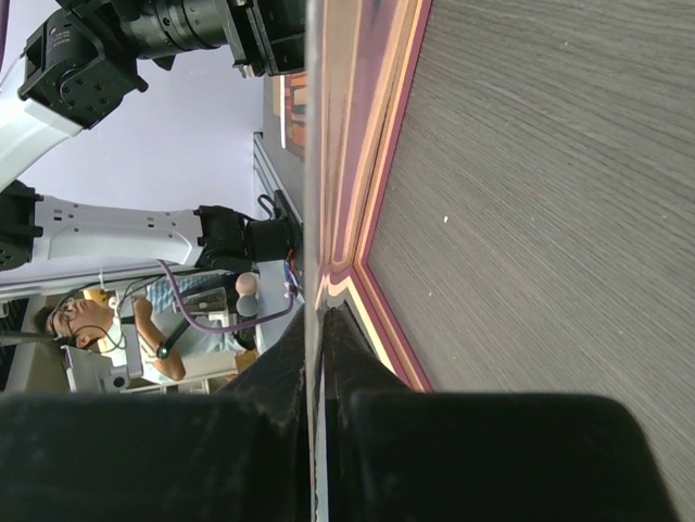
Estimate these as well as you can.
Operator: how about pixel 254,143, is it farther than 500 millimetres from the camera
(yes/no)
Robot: Yes.
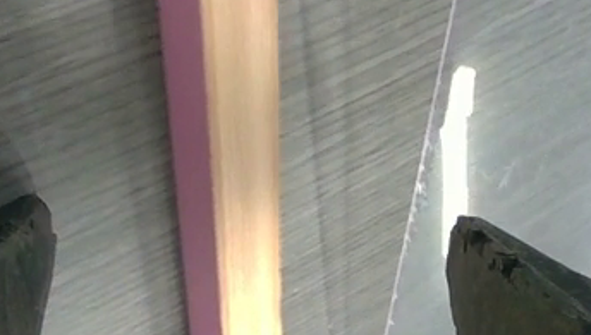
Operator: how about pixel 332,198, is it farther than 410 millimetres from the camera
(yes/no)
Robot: No.
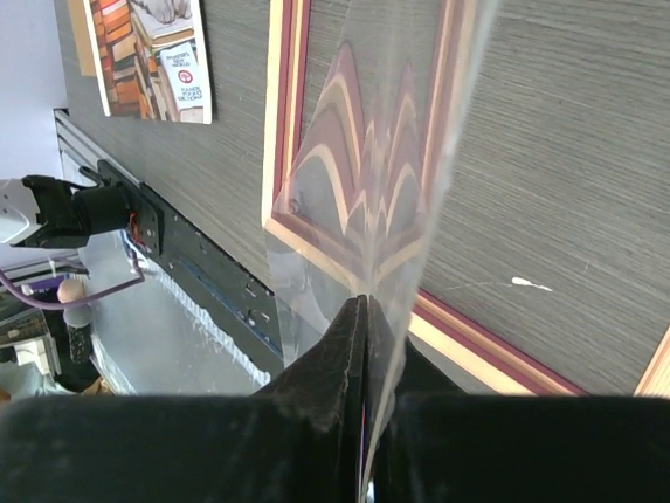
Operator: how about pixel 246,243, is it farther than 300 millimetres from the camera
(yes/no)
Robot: Yes.
